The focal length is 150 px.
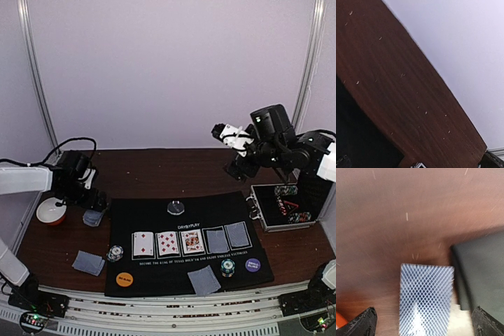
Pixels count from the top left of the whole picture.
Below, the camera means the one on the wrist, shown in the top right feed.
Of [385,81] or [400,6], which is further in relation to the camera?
[400,6]

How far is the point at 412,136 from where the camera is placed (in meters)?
0.42

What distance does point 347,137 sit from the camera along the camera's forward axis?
1.018 feet

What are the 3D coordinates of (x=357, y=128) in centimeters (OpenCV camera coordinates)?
(-14.6, 10.5, 33.6)

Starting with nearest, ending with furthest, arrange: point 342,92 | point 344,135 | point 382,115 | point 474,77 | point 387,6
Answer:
point 344,135 → point 342,92 → point 382,115 → point 474,77 → point 387,6

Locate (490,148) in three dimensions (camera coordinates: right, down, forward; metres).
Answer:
(0.323, 0.296, 0.619)

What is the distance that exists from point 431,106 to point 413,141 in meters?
0.14

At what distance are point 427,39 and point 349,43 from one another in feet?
0.92

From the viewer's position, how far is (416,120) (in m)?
0.45

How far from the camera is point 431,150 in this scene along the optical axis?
1.434 ft

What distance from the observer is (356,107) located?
1.160 feet

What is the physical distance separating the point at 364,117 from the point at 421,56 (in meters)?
0.31

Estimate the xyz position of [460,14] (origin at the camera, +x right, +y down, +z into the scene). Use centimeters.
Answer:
(13.1, -22.2, 45.0)

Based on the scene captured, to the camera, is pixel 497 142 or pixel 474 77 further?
pixel 497 142

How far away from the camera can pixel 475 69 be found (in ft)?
1.67

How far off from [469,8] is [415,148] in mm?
446

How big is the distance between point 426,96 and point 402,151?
19.8 cm

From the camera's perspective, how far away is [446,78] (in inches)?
23.27

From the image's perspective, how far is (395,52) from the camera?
50.0 centimetres

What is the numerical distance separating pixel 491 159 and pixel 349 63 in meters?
0.40

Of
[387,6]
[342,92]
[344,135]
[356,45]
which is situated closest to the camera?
[344,135]

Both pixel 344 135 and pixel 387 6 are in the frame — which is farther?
pixel 387 6

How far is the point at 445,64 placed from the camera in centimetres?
56.6
